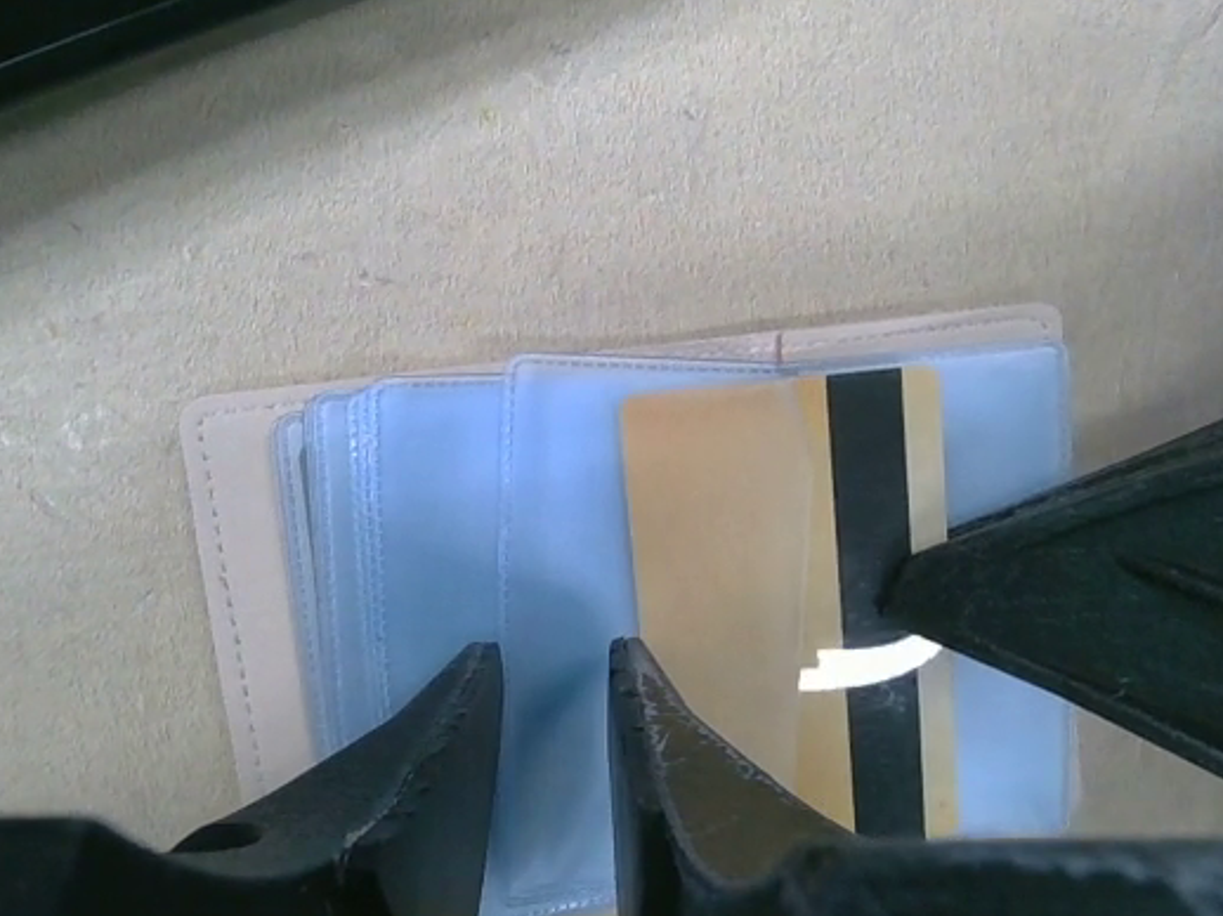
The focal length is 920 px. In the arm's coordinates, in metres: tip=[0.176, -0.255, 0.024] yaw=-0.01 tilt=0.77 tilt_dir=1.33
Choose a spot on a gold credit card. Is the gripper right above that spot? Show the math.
Gold credit card: pixel (735, 546)
Where the gripper would land: (543, 650)
Error right in the image ≈ 0.033 m
Error up in the image ≈ 0.016 m
Image right, in the arm's axes = (cos(yaw), sin(yaw)) = (cos(-0.01), sin(-0.01)) = (1.000, -0.010)
Image up, in the arm's axes = (-sin(yaw), cos(yaw)) = (0.010, 1.000)
Move = error right * image right + error up * image up = 0.033 * (1.000, -0.010) + 0.016 * (0.010, 1.000) = (0.033, 0.016) m
New position = tip + move = (0.176, -0.255) + (0.033, 0.016) = (0.209, -0.239) m
Length of the move = sqrt(0.033^2 + 0.016^2) = 0.037 m
Lined up (within 0.02 m)? 0.037 >= 0.02, so no
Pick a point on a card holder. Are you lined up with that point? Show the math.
Card holder: pixel (544, 499)
Where the gripper would land: (543, 650)
Error right in the image ≈ 0.000 m
Error up in the image ≈ 0.025 m
Image right, in the arm's axes = (cos(yaw), sin(yaw)) = (cos(-0.01), sin(-0.01)) = (1.000, -0.010)
Image up, in the arm's axes = (-sin(yaw), cos(yaw)) = (0.010, 1.000)
Move = error right * image right + error up * image up = 0.000 * (1.000, -0.010) + 0.025 * (0.010, 1.000) = (0.000, 0.025) m
New position = tip + move = (0.176, -0.255) + (0.000, 0.025) = (0.176, -0.230) m
Length of the move = sqrt(0.000^2 + 0.025^2) = 0.025 m
Lined up (within 0.02 m)? 0.025 >= 0.02, so no
